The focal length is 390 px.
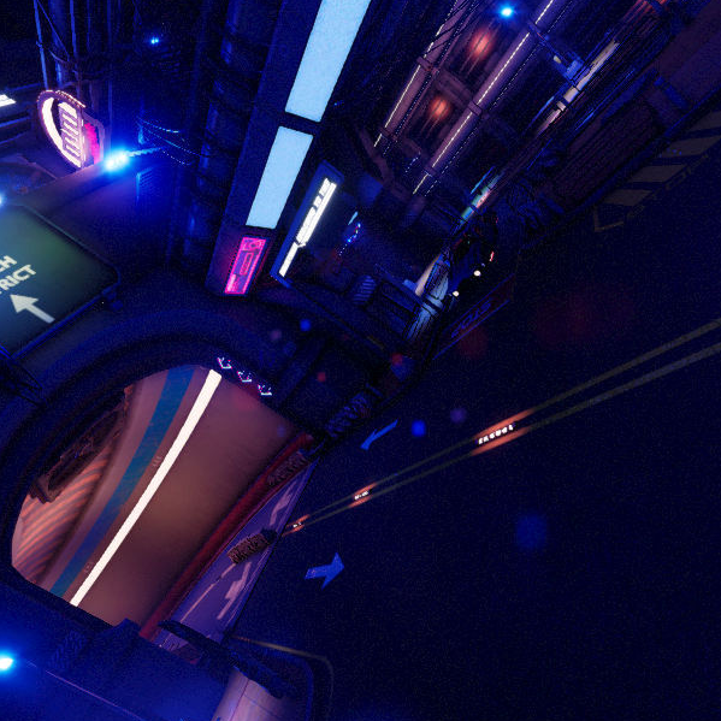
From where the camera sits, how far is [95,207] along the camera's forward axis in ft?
63.5

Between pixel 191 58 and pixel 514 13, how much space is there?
841 inches

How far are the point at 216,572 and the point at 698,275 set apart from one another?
33.2 m

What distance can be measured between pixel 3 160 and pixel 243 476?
81.6ft

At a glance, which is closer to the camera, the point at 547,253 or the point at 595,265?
the point at 595,265

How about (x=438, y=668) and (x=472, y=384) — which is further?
(x=472, y=384)

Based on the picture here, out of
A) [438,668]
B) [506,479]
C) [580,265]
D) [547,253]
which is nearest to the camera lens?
[438,668]

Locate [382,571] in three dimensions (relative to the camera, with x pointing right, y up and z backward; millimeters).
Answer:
(514, -5091, -9187)

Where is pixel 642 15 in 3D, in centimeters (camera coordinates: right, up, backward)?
(1423, 1746, -2019)

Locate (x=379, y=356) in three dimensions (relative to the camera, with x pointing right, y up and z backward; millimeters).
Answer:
(1051, 183, -21518)

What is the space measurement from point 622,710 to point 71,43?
2945 centimetres

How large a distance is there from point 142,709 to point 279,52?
20103 millimetres

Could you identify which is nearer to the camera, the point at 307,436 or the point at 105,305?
the point at 105,305

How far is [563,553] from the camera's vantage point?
5453 millimetres

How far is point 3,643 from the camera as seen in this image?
10.8 meters

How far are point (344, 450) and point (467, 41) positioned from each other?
27.7m

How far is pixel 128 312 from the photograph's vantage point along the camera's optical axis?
17.5 m

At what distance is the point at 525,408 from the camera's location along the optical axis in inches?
330

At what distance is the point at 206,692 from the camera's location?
1211 centimetres

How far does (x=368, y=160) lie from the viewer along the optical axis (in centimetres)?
2961

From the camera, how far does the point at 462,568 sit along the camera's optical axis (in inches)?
273

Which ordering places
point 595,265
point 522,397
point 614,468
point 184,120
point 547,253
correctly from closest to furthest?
point 614,468
point 522,397
point 595,265
point 547,253
point 184,120

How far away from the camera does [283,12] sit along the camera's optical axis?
431 inches
